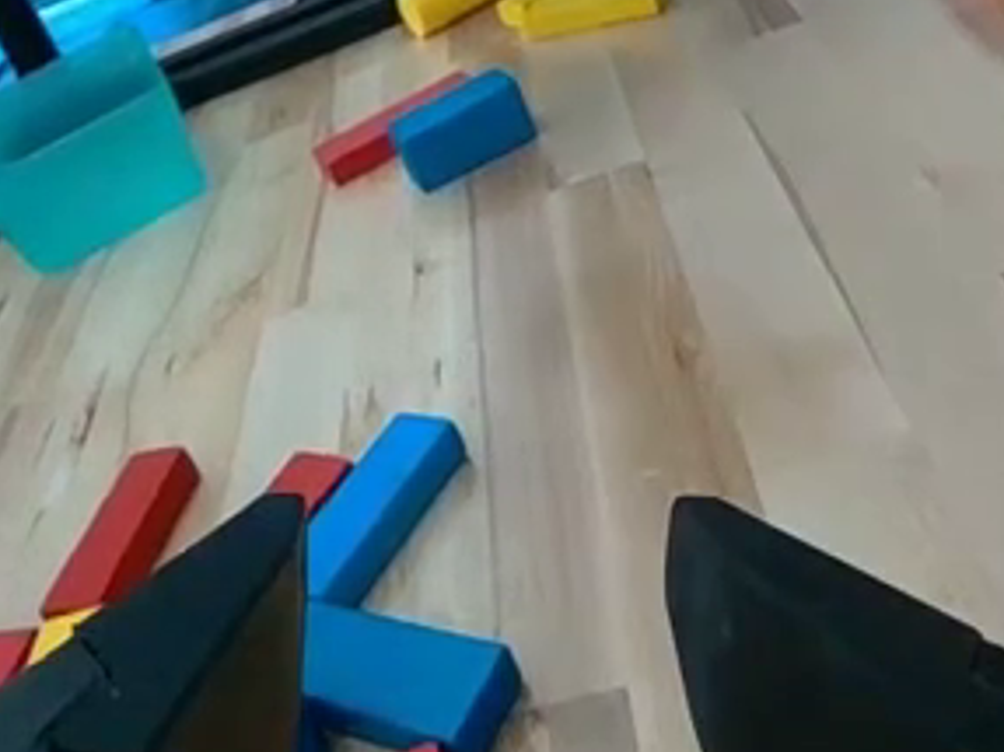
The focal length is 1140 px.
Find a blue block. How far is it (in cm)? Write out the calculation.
Position in the image: (407, 687)
Opposite edges: (391, 746), (419, 627)
Size in the image = sqrt((419 - 391)^2 + (746 - 627)^2) = 122 px
Actual size ≈ 3.1 cm
Depth = focal length * actual size / size in the image = 1140 * 3.1 / 122 = 29.0 cm
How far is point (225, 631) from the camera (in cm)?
7.5
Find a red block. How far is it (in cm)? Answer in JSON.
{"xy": [120, 547], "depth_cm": 38.4}
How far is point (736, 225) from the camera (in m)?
0.412
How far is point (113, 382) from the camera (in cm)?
51.2
